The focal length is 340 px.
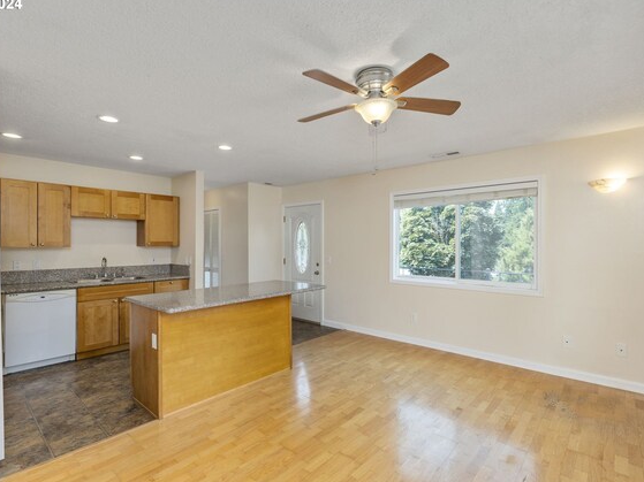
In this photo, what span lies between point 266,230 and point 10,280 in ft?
11.0

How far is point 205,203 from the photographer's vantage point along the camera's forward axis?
6.86m

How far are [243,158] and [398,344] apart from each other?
10.3 ft

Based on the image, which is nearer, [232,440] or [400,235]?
[232,440]

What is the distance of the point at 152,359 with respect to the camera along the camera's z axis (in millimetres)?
2823

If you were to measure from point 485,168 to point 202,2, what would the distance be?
11.3 ft

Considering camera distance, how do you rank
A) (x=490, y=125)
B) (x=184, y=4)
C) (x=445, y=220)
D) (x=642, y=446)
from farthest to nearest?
1. (x=445, y=220)
2. (x=490, y=125)
3. (x=642, y=446)
4. (x=184, y=4)

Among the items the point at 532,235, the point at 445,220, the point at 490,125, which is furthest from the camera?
the point at 445,220

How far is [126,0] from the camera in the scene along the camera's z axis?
151cm

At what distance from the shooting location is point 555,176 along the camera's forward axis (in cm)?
344

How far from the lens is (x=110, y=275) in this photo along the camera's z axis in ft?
16.3

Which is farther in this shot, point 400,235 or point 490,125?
point 400,235

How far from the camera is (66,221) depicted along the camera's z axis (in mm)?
4441

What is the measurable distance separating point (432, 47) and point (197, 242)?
421 centimetres

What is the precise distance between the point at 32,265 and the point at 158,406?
3.00 m

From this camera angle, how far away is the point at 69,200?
14.7 feet

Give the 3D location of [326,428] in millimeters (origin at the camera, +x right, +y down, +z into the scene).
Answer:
(41, 1396, 2553)

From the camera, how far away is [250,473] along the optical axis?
6.86 feet

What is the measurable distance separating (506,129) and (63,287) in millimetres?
5014

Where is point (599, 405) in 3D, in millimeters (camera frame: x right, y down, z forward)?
(2369, 1402, 2802)

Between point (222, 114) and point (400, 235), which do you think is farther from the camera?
point (400, 235)

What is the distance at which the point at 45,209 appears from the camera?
4279mm

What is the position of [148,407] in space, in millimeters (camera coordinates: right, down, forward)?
(-1418, 1369, 2890)
